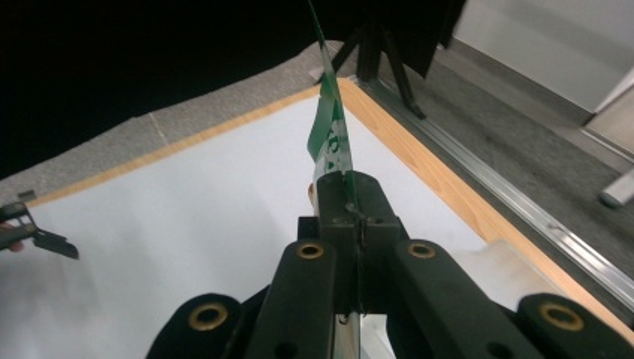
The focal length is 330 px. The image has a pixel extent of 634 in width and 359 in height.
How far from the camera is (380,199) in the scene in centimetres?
9.5

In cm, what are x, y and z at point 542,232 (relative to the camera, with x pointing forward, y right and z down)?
(107.7, 75.7, 17.5)

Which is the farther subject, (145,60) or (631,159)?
(631,159)

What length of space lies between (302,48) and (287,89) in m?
0.197

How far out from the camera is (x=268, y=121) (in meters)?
0.504

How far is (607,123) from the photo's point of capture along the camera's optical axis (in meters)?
1.367

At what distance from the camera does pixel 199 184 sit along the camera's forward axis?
1.427ft

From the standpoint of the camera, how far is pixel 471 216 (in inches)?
16.74

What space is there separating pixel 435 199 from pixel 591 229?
103.2 centimetres

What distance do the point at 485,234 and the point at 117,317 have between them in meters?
0.433

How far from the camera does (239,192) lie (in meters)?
0.427

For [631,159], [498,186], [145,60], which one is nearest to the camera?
[145,60]

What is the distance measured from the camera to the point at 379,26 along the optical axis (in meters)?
1.336

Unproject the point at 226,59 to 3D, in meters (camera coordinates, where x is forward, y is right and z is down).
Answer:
(1.258, -0.346, -0.472)

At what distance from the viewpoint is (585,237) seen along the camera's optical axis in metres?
1.074

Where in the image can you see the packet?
(329,130)

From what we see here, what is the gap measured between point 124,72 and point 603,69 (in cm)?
174.3

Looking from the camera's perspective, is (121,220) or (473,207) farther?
(473,207)
